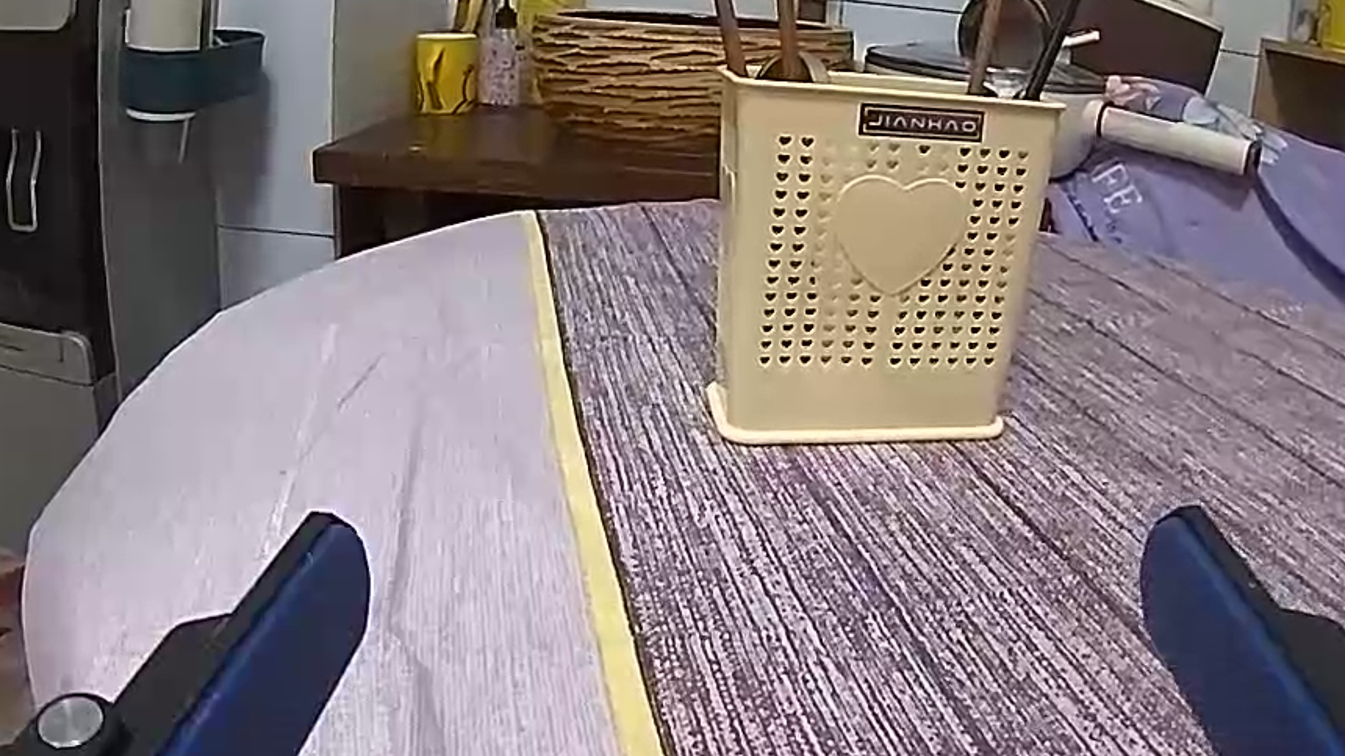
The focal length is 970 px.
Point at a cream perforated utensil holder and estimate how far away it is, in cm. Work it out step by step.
Pixel: (885, 260)
Edges: (720, 254), (1029, 270)
Size in pixels = √((1029 - 720)² + (270 - 254)²) = 309 px
Physical size ≈ 13.5 cm
Distance = focal length × physical size / size in pixels = 970 × 13.5 / 309 = 42.4 cm
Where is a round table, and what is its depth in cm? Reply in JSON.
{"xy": [909, 714], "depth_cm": 24.8}
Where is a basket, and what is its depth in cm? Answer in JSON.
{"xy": [659, 72], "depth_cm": 98.6}
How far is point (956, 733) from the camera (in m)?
0.241
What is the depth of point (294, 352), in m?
0.453
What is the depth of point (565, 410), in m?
0.424
